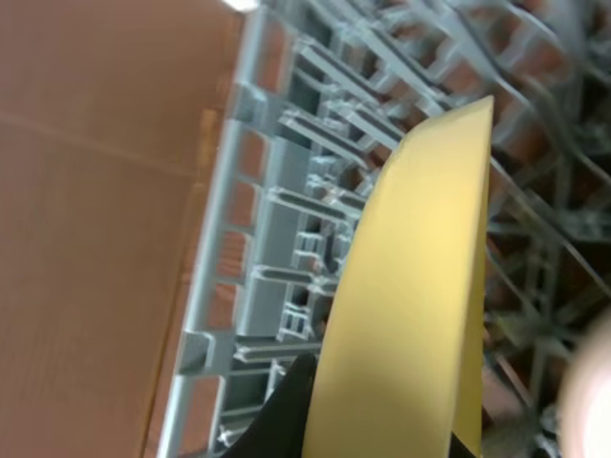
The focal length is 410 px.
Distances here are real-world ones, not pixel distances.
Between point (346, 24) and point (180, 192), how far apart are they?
277 millimetres

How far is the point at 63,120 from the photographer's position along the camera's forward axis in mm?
420

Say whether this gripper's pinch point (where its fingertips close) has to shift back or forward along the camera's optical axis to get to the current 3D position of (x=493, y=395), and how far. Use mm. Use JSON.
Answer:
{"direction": "forward", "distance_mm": 135}

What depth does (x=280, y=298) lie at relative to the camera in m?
0.34

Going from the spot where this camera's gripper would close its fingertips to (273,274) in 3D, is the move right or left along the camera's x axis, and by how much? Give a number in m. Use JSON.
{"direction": "left", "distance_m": 0.033}

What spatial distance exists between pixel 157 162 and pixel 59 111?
10.4cm

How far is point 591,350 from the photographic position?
14.1 centimetres

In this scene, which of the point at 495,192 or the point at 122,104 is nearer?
the point at 495,192

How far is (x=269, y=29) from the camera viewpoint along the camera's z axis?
326mm

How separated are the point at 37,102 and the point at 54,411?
12.00 inches

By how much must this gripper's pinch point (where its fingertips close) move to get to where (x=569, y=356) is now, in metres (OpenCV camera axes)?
(0.132, 0.034, 0.111)

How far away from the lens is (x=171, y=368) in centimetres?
51.6

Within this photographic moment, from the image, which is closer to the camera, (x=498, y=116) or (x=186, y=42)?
(x=498, y=116)

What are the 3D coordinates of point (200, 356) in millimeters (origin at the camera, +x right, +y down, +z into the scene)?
(-76, 93, 308)

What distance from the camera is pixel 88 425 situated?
1.517 ft

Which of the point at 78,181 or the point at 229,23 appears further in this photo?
the point at 229,23

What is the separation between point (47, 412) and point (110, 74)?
350 millimetres

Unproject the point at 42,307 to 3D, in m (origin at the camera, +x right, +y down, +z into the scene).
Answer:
(-0.254, 0.076, 0.423)

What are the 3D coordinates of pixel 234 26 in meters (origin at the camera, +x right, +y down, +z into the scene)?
(-0.089, -0.259, 0.536)

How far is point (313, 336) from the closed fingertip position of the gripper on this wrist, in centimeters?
23.8

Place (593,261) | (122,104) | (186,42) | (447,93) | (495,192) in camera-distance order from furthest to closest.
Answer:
1. (186,42)
2. (122,104)
3. (447,93)
4. (495,192)
5. (593,261)

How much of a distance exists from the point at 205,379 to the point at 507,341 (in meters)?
0.21

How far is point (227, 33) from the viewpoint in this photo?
0.53 metres

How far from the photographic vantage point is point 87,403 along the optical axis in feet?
1.51

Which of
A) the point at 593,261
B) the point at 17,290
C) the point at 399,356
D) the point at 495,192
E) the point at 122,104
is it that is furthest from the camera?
the point at 122,104

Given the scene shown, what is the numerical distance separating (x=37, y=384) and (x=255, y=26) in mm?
396

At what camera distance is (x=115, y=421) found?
0.48 metres
